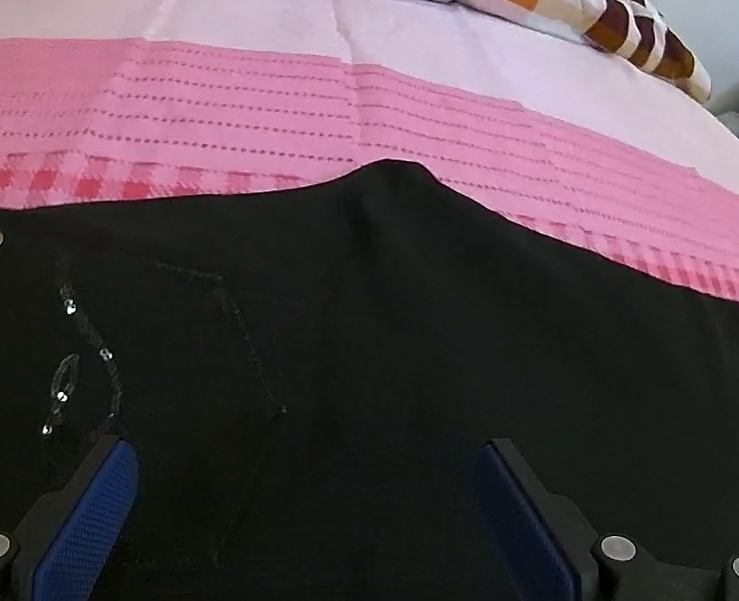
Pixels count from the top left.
In the actual world, the spot at pixel (203, 504) is how far from the spot at pixel (159, 62), in metres? A rough figure will do. Digits only.
Answer:
0.28
need distance the spot at pixel (603, 423) to the spot at pixel (625, 240)
[metres] A rough figure will do. Digits only.
Answer:
0.16
At what distance from the camera does the spot at pixel (158, 302) appear, in metres? A rough figure will do. Digits only.
Answer:
0.18
